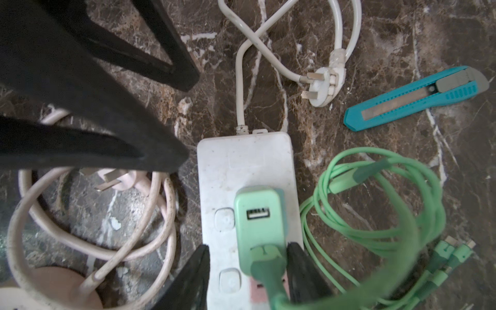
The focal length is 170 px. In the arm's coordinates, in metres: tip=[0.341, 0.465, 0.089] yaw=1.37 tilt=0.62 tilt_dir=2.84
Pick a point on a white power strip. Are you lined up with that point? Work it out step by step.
White power strip: at (240, 162)
Spot straight below the gripper: (245, 252)
Gap right in the image ≈ -0.002 m
Gap up in the image ≈ 0.051 m
Image right, in the arm's axes = (cos(yaw), sin(yaw)) = (cos(1.37), sin(1.37)) = (0.199, 0.980)
Image up, in the arm's axes = (-sin(yaw), cos(yaw)) = (-0.980, 0.199)
Move = gap right × image right + gap up × image up = -0.002 × (0.199, 0.980) + 0.051 × (-0.980, 0.199) = (-0.050, 0.008) m
Target = tip + move = (0.341, 0.465) + (-0.050, 0.008) = (0.291, 0.473) m
Length of the move = √((-0.050)² + 0.008²) = 0.051 m
Lined up (within 0.02 m)? 0.051 ≥ 0.02, so no
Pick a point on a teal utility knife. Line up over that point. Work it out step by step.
Teal utility knife: at (450, 86)
Spot straight below the gripper: (245, 252)
Gap right in the image ≈ 0.211 m
Gap up in the image ≈ 0.125 m
Image right, in the arm's axes = (cos(yaw), sin(yaw)) = (cos(1.37), sin(1.37)) = (0.199, 0.980)
Image up, in the arm's axes = (-sin(yaw), cos(yaw)) = (-0.980, 0.199)
Move = gap right × image right + gap up × image up = 0.211 × (0.199, 0.980) + 0.125 × (-0.980, 0.199) = (-0.081, 0.232) m
Target = tip + move = (0.341, 0.465) + (-0.081, 0.232) = (0.260, 0.697) m
Length of the move = √((-0.081)² + 0.232²) = 0.246 m
Lined up before moving (within 0.02 m)? 0.246 ≥ 0.02, so no
